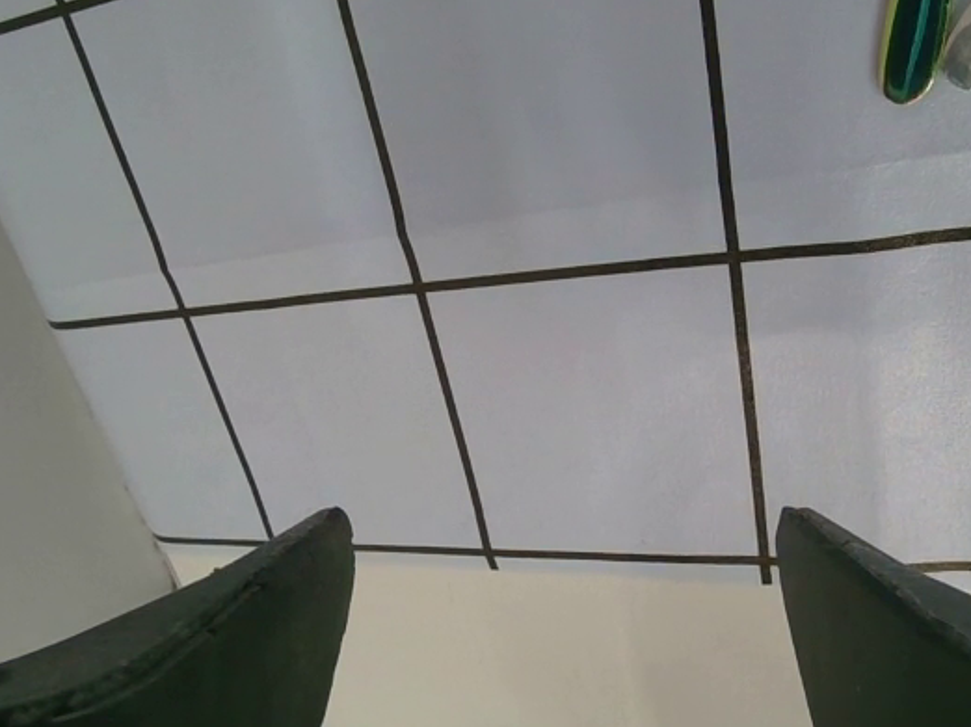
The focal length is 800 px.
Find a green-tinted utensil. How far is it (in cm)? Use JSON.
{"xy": [906, 39], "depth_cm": 14.9}
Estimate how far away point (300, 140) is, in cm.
20.1
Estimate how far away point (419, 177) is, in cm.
19.6
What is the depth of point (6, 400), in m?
0.29
